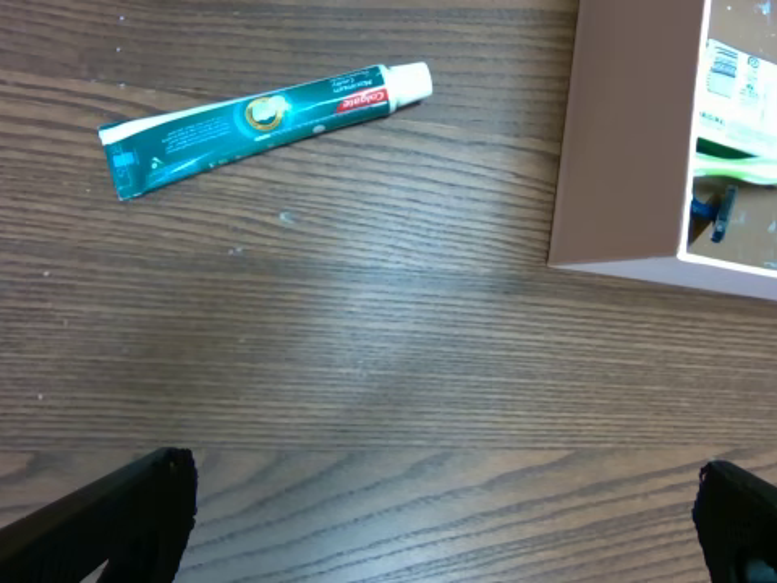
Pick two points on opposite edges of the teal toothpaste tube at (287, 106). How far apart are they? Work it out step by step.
Real size ≈ 14.4 cm
Edges: (109, 164), (422, 63)
Apparent size = √((422 - 109)² + (164 - 63)²) = 329 px
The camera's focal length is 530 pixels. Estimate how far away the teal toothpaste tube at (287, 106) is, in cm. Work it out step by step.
Depth = focal length · real size / apparent size = 530 · 14.4 / 329 = 23.2 cm
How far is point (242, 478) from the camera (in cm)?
24.4
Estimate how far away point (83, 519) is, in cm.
6.8
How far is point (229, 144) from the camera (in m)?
0.228
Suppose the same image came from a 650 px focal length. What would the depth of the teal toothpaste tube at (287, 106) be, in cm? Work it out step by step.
Depth = focal length · real size / apparent size = 650 · 14.4 / 329 = 28.4 cm
